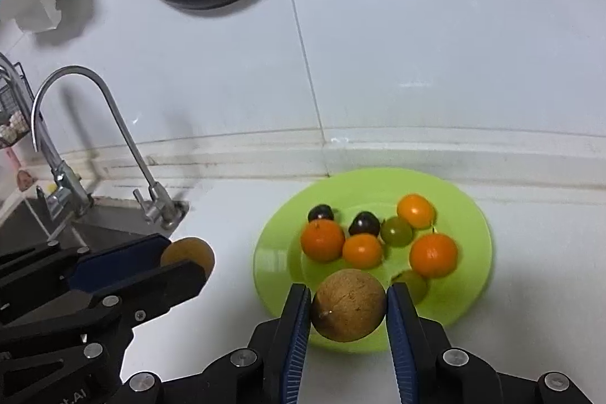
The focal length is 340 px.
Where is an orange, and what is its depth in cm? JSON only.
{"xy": [322, 238], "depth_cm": 30.1}
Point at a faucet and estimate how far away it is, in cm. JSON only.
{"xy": [162, 210], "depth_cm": 41.7}
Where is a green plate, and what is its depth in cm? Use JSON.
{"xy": [279, 261], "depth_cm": 31.3}
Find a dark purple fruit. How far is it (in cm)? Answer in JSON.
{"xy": [366, 223], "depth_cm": 30.9}
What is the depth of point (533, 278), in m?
0.27
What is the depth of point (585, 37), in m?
0.24
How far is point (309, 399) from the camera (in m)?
0.22
